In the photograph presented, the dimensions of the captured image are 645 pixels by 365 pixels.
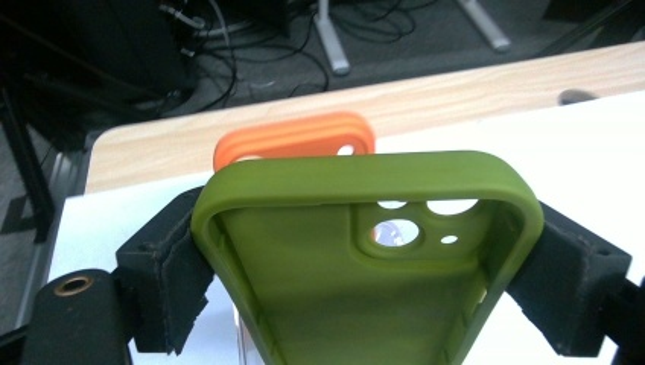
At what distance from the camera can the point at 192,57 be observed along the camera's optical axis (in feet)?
4.57

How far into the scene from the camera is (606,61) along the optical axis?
0.42m

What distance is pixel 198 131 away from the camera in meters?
0.37

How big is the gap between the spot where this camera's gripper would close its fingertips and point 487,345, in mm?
195

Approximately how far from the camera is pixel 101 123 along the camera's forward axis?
1224mm

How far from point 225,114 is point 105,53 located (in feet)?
3.25

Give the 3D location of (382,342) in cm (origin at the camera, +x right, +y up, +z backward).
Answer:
(2.2, -5.8, -12.0)

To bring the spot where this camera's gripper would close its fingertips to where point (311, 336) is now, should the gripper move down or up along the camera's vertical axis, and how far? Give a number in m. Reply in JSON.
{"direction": "down", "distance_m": 0.047}

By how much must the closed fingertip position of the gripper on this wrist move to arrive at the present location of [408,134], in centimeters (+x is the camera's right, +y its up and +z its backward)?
(7.8, 5.7, -22.5)

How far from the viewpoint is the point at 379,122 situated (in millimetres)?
374

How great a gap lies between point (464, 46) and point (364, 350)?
1.65 metres

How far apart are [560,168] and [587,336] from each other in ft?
0.99

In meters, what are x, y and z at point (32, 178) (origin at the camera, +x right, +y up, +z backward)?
(-0.859, 0.012, -0.971)

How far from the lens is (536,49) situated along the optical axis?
1474mm

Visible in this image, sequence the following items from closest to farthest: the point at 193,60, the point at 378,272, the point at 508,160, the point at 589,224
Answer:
the point at 378,272 → the point at 589,224 → the point at 508,160 → the point at 193,60

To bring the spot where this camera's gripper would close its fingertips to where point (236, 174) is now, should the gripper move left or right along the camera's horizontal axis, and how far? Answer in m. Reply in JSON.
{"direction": "left", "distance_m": 0.029}

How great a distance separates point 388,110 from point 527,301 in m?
0.32

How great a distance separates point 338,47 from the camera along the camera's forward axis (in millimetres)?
1434

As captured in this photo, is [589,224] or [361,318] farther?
[589,224]

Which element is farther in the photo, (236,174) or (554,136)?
(554,136)

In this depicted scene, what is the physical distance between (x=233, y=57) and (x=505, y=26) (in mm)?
1287

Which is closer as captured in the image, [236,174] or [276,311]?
[236,174]

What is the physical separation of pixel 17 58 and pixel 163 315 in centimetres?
125.1

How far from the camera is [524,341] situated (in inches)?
9.25

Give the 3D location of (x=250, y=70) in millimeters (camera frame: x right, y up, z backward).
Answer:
(-312, 483, -1422)

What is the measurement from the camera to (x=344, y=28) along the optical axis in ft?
5.13

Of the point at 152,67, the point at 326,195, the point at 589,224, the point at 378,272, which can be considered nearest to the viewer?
the point at 326,195
